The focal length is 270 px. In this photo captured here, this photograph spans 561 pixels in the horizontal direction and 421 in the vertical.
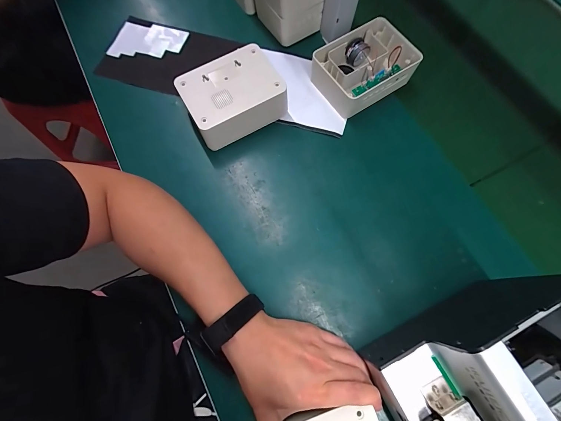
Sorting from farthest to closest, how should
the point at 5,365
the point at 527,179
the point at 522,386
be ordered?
the point at 527,179, the point at 5,365, the point at 522,386

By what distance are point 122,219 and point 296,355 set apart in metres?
0.23

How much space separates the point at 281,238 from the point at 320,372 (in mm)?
167

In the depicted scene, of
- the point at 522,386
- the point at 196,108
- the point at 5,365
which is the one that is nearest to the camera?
the point at 522,386

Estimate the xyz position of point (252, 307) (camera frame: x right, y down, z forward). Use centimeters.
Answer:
(-3.1, 10.5, 28.9)

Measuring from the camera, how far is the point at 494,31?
582 mm

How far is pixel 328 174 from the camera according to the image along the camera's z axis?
39.6cm

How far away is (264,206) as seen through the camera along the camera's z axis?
38.6 cm

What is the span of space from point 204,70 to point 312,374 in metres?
0.41

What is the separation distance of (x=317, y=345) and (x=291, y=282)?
0.295ft

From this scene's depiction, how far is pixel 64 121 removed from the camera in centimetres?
85.0

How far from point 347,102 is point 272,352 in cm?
34.6

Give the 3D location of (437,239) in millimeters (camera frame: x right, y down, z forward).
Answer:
(217, 40, 366)

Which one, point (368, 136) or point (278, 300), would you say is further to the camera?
point (368, 136)

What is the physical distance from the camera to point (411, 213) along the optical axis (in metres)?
0.38

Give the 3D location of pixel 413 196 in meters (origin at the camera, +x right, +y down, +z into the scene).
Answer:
(0.194, -0.021, 0.388)

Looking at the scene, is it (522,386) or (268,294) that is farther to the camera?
(268,294)

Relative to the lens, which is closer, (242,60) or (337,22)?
(242,60)

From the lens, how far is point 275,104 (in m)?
0.39

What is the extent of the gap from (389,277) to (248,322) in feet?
0.64

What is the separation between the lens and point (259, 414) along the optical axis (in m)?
0.26

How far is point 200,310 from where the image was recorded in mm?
268

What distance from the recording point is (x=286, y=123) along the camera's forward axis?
0.42 metres
